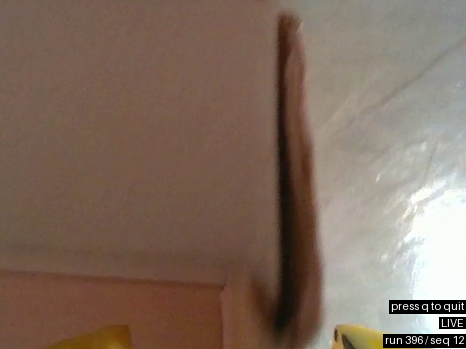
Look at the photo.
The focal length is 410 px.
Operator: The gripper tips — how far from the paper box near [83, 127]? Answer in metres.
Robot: 0.06 m
